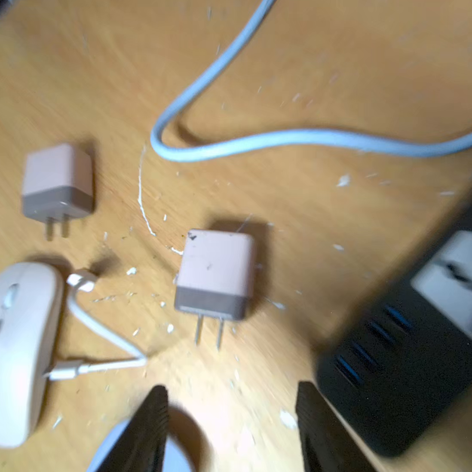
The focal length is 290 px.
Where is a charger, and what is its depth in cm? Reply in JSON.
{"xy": [216, 274], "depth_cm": 15.4}
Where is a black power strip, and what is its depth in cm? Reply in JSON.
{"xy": [455, 337], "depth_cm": 11.9}
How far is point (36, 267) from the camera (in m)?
0.200
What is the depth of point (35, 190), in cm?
19.6
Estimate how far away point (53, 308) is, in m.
0.193
